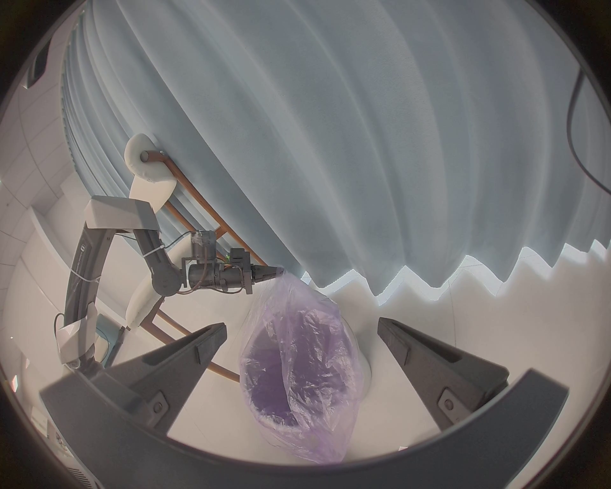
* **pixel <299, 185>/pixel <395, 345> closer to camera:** pixel <395, 345>
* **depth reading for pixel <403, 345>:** 7cm
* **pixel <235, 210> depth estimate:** 49cm
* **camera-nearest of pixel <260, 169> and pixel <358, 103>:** pixel <358, 103>
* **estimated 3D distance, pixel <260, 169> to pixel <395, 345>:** 40cm
